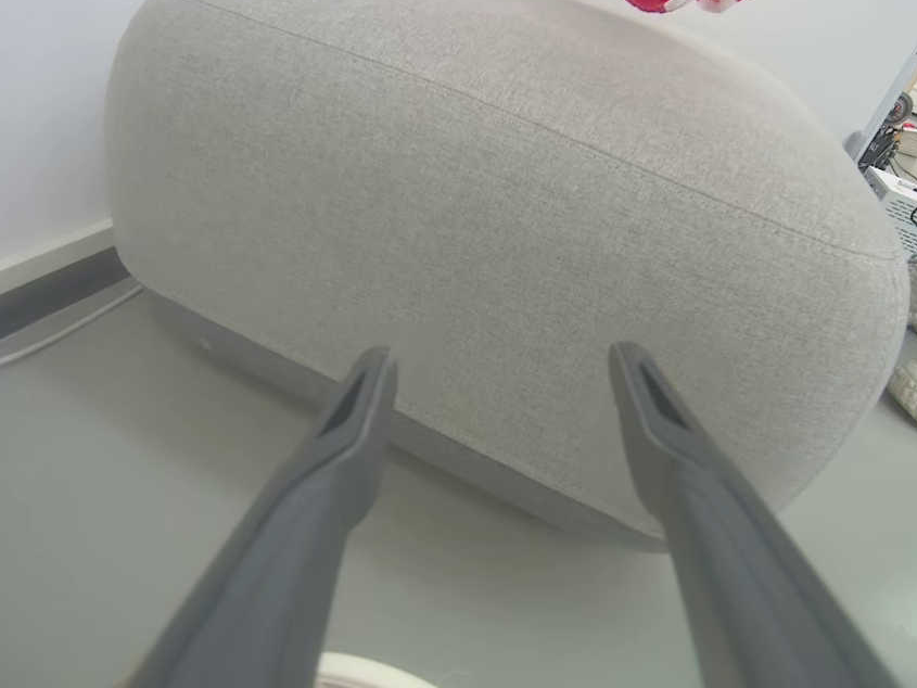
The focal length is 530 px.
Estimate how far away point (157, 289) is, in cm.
40.3
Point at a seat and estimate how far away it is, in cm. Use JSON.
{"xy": [491, 190], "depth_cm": 29.2}
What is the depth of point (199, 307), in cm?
39.7
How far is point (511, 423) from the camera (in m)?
0.35
